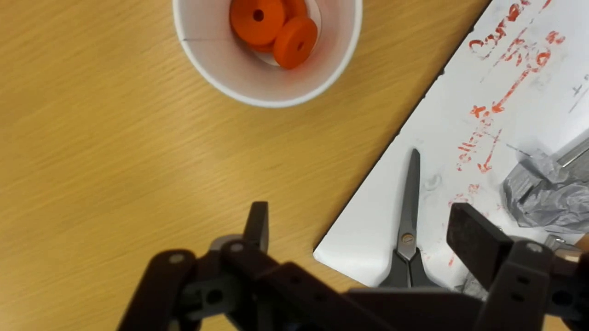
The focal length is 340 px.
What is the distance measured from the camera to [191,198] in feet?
1.024

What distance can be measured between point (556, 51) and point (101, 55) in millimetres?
352

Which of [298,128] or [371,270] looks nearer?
[298,128]

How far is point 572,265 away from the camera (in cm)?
11.2

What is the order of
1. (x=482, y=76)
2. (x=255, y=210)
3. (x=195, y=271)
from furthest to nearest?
(x=482, y=76), (x=255, y=210), (x=195, y=271)

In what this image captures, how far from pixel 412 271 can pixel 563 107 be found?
0.185 meters

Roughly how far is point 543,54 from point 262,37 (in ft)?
0.693

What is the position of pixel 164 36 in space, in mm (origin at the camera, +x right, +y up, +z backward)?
(-103, 103, -265)

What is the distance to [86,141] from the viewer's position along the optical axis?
11.64 inches

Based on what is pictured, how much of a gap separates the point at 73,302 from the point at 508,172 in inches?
17.46

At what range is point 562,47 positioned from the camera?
0.253 metres

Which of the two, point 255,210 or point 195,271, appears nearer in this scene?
point 195,271

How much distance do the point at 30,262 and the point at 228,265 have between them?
345 mm

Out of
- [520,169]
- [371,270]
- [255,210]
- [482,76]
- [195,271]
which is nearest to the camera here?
[195,271]

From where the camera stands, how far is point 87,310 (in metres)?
0.359

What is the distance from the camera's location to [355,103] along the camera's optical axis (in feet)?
0.914

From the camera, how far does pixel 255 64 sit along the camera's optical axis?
9.66 inches

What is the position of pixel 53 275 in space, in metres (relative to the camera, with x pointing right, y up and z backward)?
(-0.247, -0.110, -0.345)

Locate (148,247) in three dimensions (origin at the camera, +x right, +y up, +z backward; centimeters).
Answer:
(-14.4, -7.9, -33.1)

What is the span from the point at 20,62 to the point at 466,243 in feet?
1.130

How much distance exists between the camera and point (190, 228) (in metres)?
0.322

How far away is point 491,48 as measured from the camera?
0.255m
